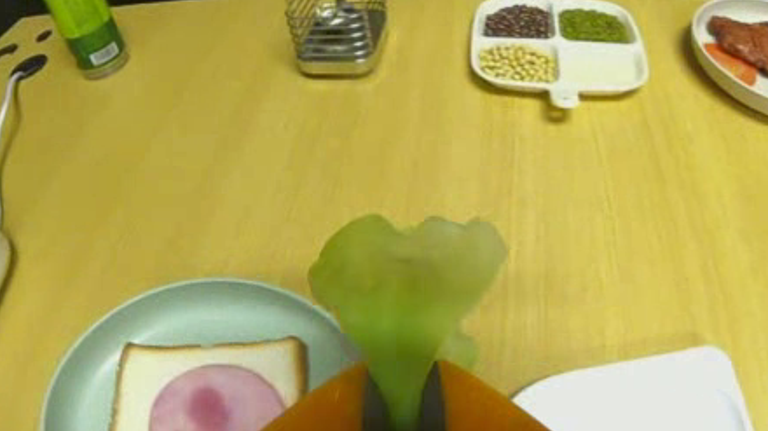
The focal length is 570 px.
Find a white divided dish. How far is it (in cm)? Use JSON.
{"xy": [601, 65], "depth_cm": 48.7}
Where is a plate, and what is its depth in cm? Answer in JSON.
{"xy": [222, 309], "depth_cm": 31.9}
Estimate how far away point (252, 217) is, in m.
0.404
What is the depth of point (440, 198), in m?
0.406
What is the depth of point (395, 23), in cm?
60.3
